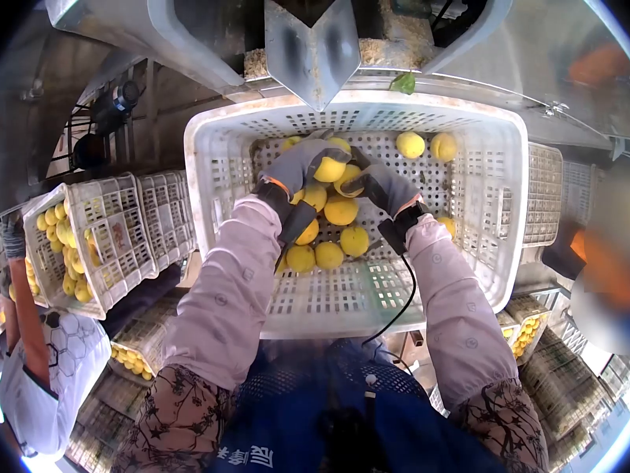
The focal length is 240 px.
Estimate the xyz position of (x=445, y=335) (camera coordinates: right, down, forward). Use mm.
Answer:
(161, 121, 249)

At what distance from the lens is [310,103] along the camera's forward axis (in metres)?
0.206

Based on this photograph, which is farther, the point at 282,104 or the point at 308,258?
the point at 308,258

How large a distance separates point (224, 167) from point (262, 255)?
8.06 inches

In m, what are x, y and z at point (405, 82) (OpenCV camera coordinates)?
(0.098, -0.171, 0.214)

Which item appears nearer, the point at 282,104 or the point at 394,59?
the point at 394,59

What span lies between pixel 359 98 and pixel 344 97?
19 millimetres

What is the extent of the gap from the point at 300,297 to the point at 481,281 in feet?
1.280

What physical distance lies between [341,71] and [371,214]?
42.7 centimetres

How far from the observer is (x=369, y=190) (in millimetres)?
433

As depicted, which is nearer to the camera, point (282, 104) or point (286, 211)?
point (282, 104)

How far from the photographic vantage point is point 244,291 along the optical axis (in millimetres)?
266

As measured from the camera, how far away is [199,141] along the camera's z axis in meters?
0.308

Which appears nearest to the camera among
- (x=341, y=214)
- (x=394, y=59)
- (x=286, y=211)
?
(x=394, y=59)

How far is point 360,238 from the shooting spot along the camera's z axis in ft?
1.763

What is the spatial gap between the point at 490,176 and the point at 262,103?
0.433 metres

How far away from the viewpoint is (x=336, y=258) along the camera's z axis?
1.842 ft

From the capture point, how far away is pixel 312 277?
0.544m

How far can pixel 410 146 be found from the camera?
47.8cm

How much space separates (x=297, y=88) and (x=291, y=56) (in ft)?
0.115

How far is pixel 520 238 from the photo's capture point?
12.10 inches

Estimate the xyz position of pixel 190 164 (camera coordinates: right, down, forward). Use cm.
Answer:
(-17.6, -10.2, 30.1)

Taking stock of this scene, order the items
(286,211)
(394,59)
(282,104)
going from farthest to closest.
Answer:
1. (286,211)
2. (282,104)
3. (394,59)
